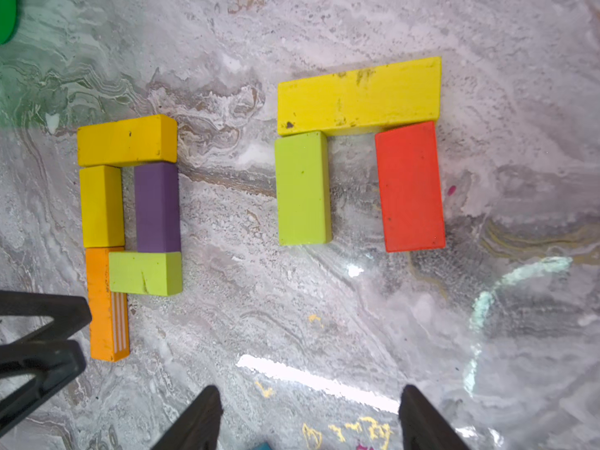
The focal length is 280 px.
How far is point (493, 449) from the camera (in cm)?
14.9
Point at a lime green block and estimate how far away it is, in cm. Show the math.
Pixel: (302, 150)
Opposite edges: (276, 189), (328, 187)
Size in the image = √((328 − 276)² + (189 − 187)²) = 52 px
Real size ≈ 3.1 cm
Distance = focal length × real size / size in the image = 280 × 3.1 / 52 = 16.7 cm
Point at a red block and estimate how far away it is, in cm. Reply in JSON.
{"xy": [409, 181], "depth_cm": 14.3}
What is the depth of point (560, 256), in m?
0.135
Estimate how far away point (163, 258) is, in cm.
20.2
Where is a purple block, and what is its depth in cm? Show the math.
Pixel: (156, 178)
Opposite edges: (135, 208), (178, 206)
Size in the image = √((178 − 135)² + (208 − 206)²) = 43 px
Real size ≈ 3.2 cm
Distance = focal length × real size / size in the image = 280 × 3.2 / 43 = 20.8 cm
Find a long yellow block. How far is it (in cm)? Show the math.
Pixel: (376, 99)
Opposite edges: (278, 115), (439, 88)
Size in the image = √((439 − 278)² + (115 − 88)²) = 163 px
Real size ≈ 8.7 cm
Distance = focal length × real size / size in the image = 280 × 8.7 / 163 = 14.9 cm
